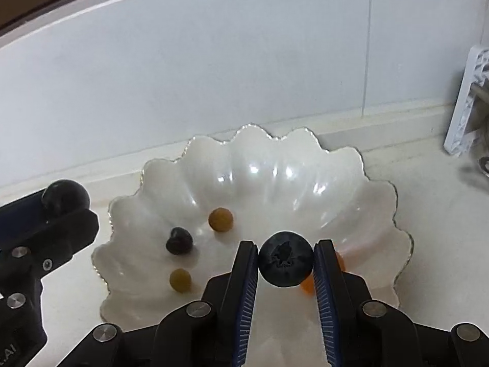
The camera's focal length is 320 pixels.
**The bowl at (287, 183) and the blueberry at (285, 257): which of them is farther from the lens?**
the bowl

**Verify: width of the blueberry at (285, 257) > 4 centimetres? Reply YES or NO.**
NO

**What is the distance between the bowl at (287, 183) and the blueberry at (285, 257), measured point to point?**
24.4 centimetres

